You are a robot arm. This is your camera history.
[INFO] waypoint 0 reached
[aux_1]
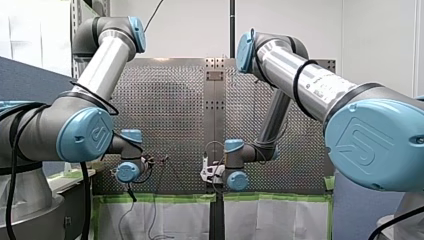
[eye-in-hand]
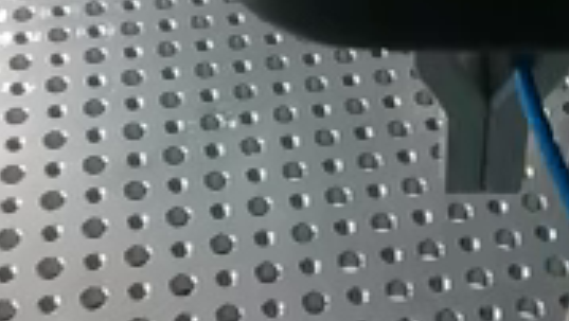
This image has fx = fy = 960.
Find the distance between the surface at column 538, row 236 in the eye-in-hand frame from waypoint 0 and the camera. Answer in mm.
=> Around 341 mm
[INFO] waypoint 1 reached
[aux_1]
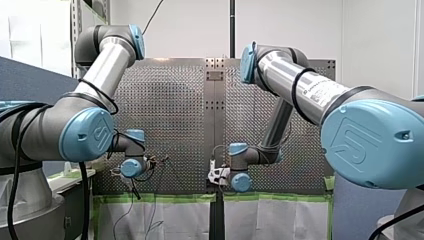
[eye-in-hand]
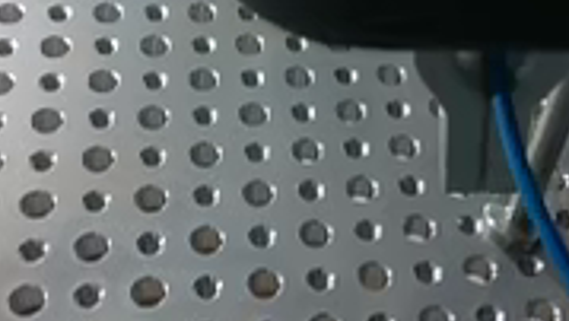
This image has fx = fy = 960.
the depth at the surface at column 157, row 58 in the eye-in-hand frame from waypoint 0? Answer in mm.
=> Around 399 mm
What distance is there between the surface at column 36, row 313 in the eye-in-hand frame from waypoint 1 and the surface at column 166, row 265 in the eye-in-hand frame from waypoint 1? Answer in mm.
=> Around 32 mm
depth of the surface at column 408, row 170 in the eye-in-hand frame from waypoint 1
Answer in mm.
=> Around 273 mm
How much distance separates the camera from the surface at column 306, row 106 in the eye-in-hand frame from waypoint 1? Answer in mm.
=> Around 287 mm
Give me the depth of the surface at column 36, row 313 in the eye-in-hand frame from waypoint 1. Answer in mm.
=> Around 245 mm
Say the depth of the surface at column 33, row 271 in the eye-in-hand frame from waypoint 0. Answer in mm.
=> Around 338 mm
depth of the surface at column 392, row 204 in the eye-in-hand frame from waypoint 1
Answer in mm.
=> Around 265 mm
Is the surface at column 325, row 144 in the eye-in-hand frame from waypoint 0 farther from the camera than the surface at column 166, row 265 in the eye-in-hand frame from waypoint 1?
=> Yes
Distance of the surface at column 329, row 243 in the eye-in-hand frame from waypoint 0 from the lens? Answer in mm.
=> Around 340 mm
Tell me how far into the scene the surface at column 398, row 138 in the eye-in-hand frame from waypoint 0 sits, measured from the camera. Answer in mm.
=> Around 368 mm
